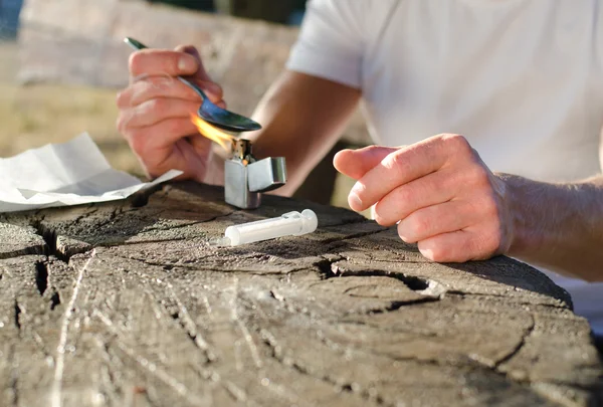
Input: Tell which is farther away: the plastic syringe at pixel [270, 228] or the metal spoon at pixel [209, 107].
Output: The metal spoon
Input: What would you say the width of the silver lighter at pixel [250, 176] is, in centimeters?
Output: 4 centimeters
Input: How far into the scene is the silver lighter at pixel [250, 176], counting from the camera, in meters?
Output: 0.85 meters
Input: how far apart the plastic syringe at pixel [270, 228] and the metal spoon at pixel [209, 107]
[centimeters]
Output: 17 centimeters
